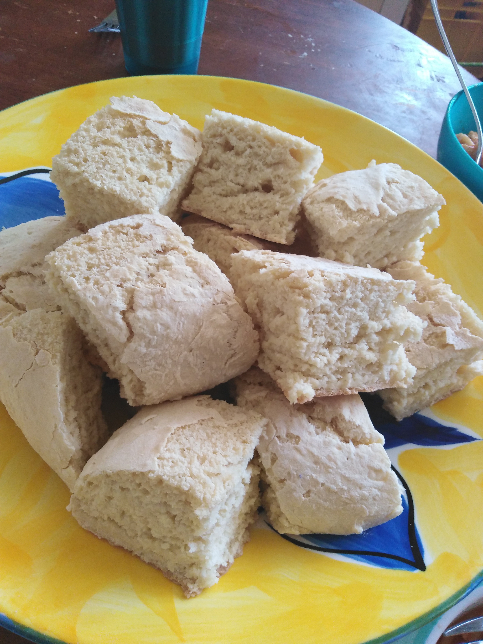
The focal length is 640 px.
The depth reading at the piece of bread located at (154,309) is 9 inches.
